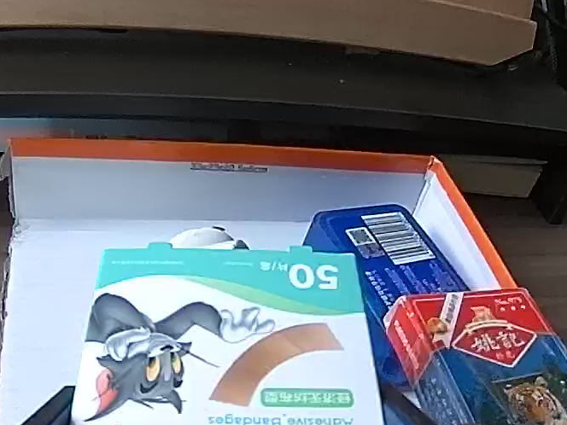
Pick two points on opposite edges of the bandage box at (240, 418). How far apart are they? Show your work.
True size ≈ 6.6 cm
Opposite edges: (72, 412), (383, 424)
Apparent size = √((383 - 72)² + (424 - 412)²) = 311 px
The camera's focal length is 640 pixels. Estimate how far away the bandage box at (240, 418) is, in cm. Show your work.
Distance from the camera = focal length × true size / apparent size = 640 × 6.6 / 311 = 13.6 cm
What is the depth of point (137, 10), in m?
0.317
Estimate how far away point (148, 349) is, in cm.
14.1
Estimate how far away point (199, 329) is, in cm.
14.5
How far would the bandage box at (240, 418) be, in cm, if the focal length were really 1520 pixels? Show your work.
Distance from the camera = focal length × true size / apparent size = 1520 × 6.6 / 311 = 32.3 cm
